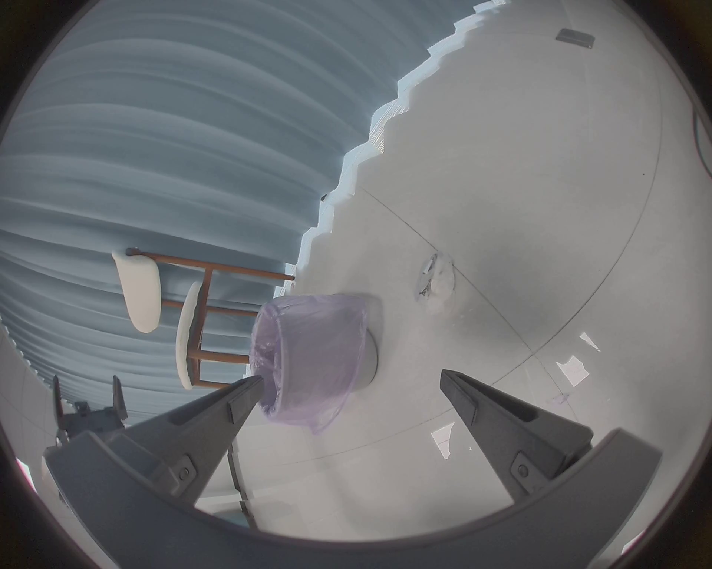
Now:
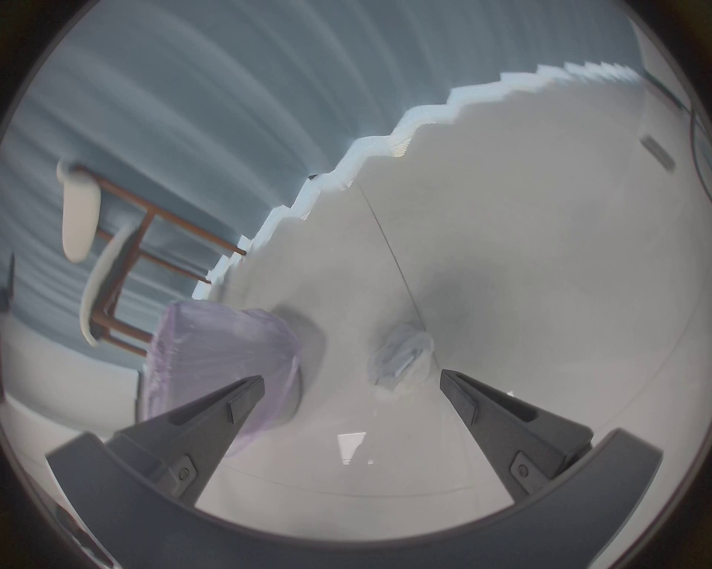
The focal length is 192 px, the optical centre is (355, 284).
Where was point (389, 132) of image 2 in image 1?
[367, 139]
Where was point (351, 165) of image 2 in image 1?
[350, 176]
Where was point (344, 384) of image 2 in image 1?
[405, 324]
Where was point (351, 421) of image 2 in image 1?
[420, 348]
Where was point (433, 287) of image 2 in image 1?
[439, 227]
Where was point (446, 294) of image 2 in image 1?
[449, 227]
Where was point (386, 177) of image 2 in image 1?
[379, 173]
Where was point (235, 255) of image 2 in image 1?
[286, 282]
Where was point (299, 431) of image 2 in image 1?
[383, 381]
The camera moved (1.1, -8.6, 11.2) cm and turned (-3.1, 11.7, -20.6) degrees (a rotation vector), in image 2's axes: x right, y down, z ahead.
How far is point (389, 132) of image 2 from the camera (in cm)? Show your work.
Same point in image 1: (367, 139)
Lens distortion: too large to triangulate
Depth by eye ≈ 43.9 cm
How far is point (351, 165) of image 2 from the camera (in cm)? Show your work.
Same point in image 1: (350, 176)
Lens distortion: too large to triangulate
Depth by eye ≈ 50.7 cm
